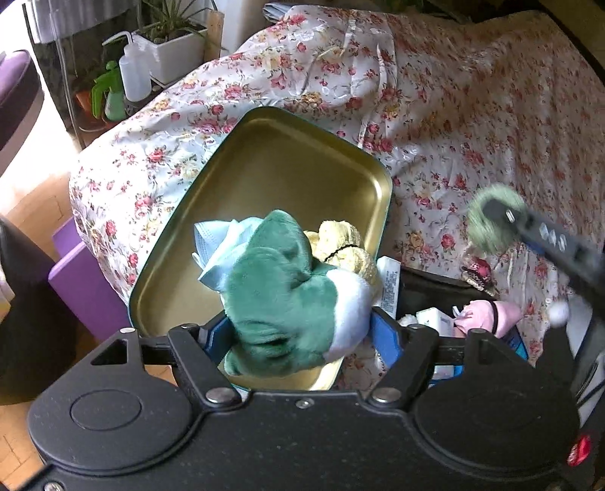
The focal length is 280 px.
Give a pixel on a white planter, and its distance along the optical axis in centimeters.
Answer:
(170, 48), 39.3 centimeters

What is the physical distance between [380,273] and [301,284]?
17.1 centimetres

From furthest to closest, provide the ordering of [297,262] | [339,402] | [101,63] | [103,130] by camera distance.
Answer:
[103,130] → [101,63] → [297,262] → [339,402]

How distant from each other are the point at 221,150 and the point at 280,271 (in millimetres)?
221

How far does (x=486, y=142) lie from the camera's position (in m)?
0.459

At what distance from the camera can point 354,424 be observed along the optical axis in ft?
0.167

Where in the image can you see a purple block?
[81, 281]

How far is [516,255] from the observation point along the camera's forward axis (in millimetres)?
384

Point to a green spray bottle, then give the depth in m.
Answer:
(115, 111), 0.567 m

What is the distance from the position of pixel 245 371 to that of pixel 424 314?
224mm

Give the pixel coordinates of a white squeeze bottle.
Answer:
(132, 75)

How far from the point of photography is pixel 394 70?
0.338 m

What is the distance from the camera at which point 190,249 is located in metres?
0.270

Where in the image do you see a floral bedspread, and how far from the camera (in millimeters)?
(435, 124), 413 millimeters

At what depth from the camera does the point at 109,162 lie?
28.4 centimetres

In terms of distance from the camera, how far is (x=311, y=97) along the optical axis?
0.342 meters

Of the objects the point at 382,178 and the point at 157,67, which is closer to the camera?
the point at 382,178

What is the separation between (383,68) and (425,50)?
0.188 metres

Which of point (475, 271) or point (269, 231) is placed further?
point (475, 271)

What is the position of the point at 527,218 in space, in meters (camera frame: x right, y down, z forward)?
(0.154, -0.019, 0.150)

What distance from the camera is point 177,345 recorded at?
82 millimetres

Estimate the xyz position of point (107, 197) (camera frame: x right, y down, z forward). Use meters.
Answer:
(-0.236, -0.057, 0.273)
